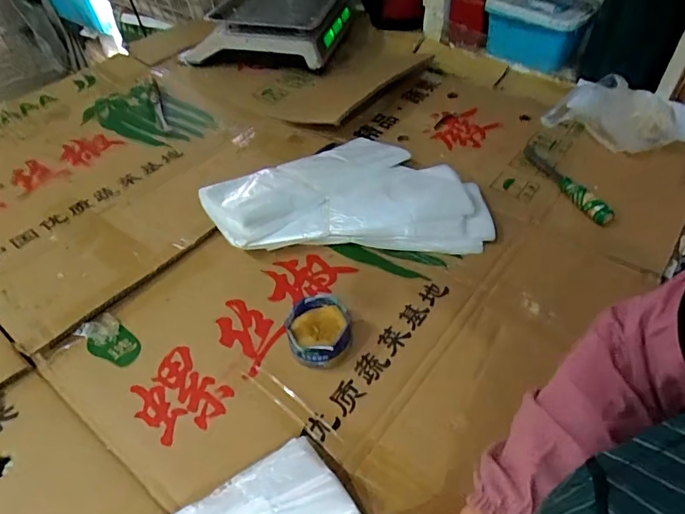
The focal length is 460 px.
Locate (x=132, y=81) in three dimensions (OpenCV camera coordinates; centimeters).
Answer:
(-43.3, -36.2, 95.9)

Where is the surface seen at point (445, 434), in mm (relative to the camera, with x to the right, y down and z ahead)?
(102, 176, 454)

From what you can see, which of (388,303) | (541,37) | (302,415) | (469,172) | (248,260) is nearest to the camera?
(302,415)

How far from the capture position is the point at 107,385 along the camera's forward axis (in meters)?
0.512

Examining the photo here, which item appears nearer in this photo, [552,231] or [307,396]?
[307,396]

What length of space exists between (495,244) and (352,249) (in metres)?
0.191

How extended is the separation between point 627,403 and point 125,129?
0.889m

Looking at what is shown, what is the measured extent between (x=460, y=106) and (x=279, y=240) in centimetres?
48.2

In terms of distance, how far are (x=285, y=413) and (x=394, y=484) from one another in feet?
0.417

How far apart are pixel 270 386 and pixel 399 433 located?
5.64 inches

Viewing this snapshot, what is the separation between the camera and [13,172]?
0.777 m

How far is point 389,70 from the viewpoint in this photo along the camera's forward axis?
1007mm

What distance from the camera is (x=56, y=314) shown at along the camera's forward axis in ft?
1.834

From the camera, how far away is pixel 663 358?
31.3 centimetres

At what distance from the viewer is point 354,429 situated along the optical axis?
456 millimetres

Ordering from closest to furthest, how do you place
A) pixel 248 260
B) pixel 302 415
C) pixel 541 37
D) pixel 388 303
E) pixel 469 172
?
pixel 302 415, pixel 388 303, pixel 248 260, pixel 469 172, pixel 541 37

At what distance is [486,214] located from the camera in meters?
0.641

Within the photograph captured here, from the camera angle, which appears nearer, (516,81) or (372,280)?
(372,280)

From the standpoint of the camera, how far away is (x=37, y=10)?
7.481 feet

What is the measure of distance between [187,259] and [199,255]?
0.056 feet

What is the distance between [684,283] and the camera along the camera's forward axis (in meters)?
0.321

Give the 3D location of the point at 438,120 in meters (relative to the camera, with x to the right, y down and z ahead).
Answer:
(0.178, -0.252, 0.853)
